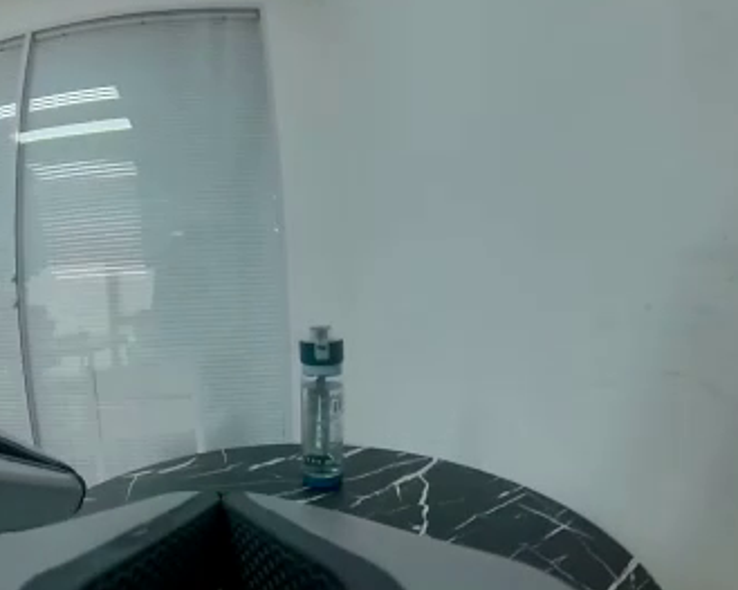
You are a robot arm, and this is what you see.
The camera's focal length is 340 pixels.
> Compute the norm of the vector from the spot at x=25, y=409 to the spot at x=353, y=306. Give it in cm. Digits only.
142
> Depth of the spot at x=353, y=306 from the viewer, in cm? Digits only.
134
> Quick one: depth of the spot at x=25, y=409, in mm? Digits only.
831
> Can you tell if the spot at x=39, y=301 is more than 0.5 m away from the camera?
Yep.
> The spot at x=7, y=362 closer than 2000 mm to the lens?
Yep.
